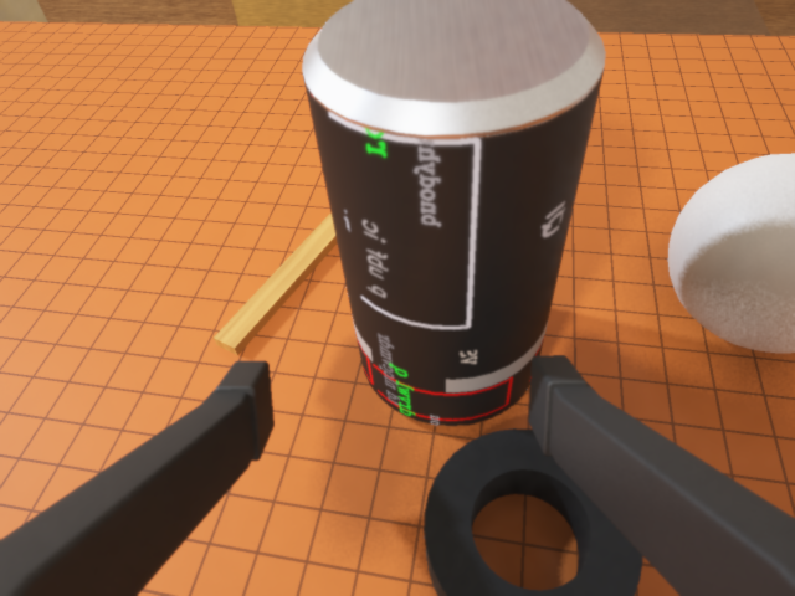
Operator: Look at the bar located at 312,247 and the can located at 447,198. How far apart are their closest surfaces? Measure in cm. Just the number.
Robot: 3.9
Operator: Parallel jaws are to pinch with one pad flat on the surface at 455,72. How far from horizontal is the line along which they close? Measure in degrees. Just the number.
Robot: 90
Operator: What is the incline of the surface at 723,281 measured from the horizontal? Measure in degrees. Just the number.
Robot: 77
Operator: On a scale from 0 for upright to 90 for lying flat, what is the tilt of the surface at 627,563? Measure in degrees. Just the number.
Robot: 90
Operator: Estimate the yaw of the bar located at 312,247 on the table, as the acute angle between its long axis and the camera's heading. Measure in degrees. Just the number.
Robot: 34
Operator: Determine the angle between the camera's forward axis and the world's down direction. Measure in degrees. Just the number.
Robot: 41
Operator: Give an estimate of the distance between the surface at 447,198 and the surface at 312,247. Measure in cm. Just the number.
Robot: 14.3
